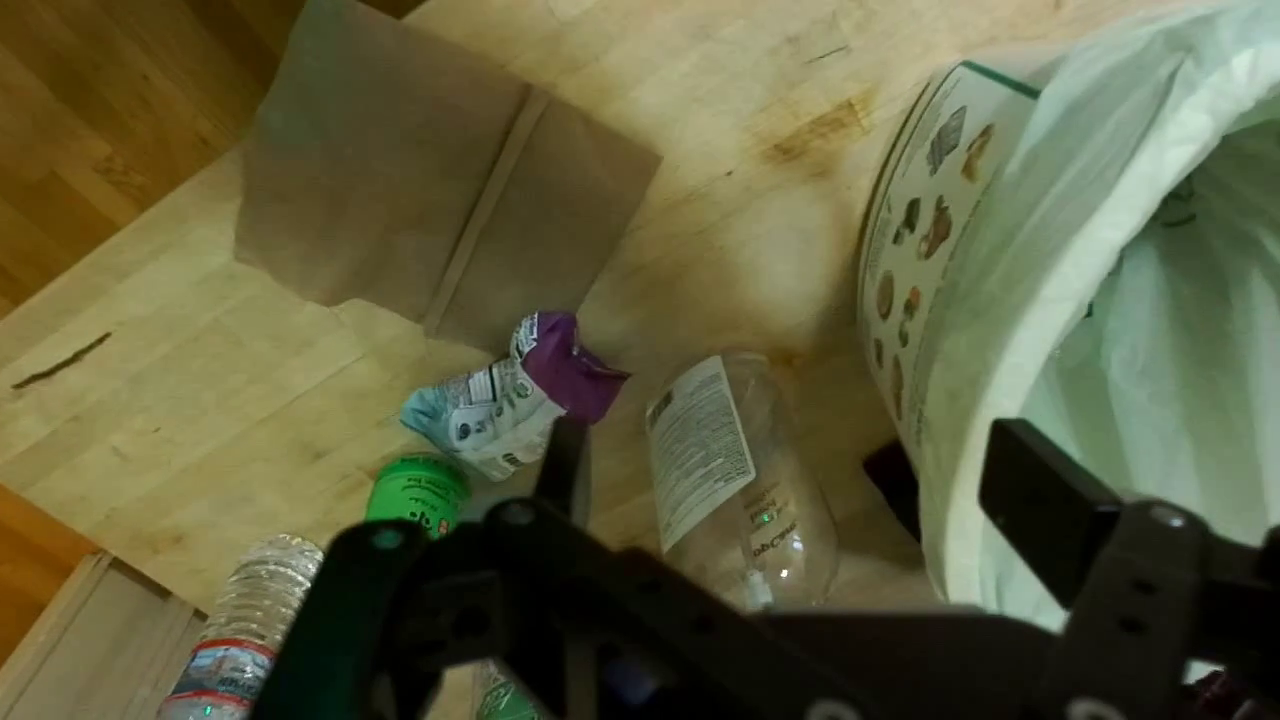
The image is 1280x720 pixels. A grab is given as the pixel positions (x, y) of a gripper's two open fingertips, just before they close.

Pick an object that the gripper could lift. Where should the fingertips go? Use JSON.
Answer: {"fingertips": [[478, 364], [561, 430]]}

